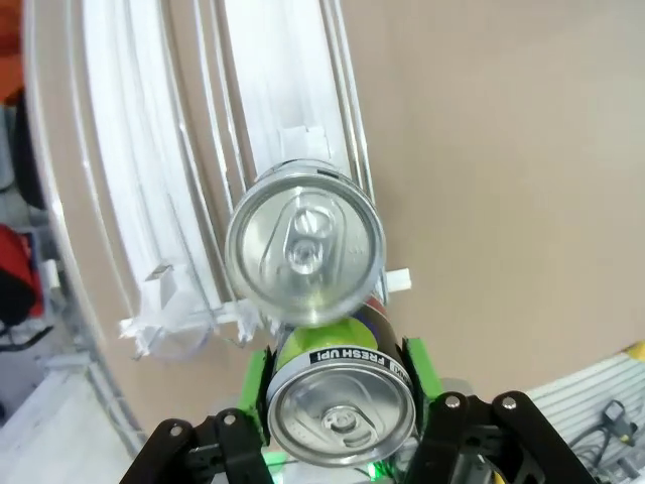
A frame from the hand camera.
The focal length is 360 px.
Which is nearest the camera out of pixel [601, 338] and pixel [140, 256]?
Pixel [140, 256] is closer to the camera.
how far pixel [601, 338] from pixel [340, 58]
About 39.0 centimetres apart.
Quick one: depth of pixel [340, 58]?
The depth is 22.8 centimetres.
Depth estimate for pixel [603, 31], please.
It's 22.2 centimetres away.
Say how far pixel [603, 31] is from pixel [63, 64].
~47.8 centimetres
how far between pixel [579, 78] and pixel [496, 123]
approx 10.6 centimetres
